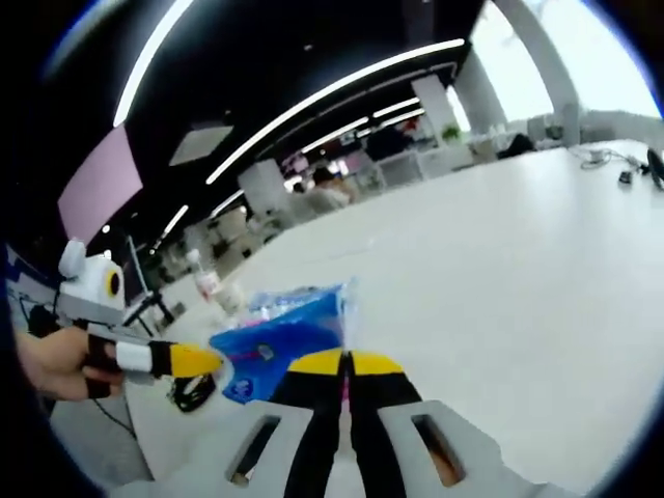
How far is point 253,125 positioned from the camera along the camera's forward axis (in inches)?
142.43

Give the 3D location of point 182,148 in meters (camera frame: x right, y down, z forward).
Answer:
(-2.407, -1.568, 2.362)

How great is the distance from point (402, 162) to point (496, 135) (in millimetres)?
1484

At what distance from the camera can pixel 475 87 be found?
297.6cm

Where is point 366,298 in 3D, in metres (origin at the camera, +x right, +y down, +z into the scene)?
(0.034, 0.064, 0.309)

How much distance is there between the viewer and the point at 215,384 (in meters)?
0.240

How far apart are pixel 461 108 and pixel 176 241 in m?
7.910

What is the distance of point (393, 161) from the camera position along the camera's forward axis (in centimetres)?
196.6

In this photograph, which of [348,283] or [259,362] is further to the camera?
[348,283]

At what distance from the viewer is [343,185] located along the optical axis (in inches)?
100.88

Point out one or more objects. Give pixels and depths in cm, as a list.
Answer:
- bag [280,334]: 15.8 cm

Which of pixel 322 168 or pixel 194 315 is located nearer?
pixel 194 315

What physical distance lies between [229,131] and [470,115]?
5.137 m

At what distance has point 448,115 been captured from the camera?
405.6cm

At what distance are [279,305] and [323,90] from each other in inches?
156.44

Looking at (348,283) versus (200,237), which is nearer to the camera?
(348,283)

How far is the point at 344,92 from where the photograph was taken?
4041 millimetres

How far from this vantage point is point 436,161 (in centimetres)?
269.4
